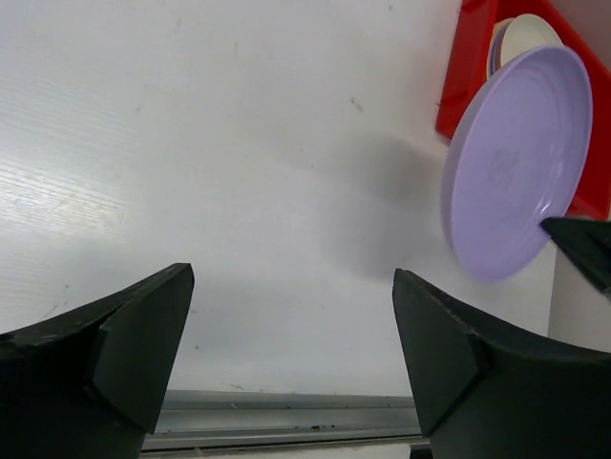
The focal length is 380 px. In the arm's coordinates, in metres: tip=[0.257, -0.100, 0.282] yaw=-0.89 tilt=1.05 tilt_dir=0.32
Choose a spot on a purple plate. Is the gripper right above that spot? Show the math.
Purple plate: at (520, 142)
Going straight down, the gripper lands at: (161, 262)
Error right in the picture ~ 0.265 m
Error up in the picture ~ 0.111 m
Picture right, in the arm's axes = (cos(yaw), sin(yaw)) = (cos(-0.89), sin(-0.89)) = (0.629, -0.777)
Picture up, in the arm's axes = (-sin(yaw), cos(yaw)) = (0.777, 0.629)
Move = error right * picture right + error up * picture up = 0.265 * (0.629, -0.777) + 0.111 * (0.777, 0.629) = (0.253, -0.136) m
New position = tip + move = (0.257, -0.100) + (0.253, -0.136) = (0.510, -0.236) m
Distance to move = sqrt(0.253**2 + (-0.136)**2) = 0.287 m
Lined up (within 0.02 m)? 0.287 >= 0.02, so no
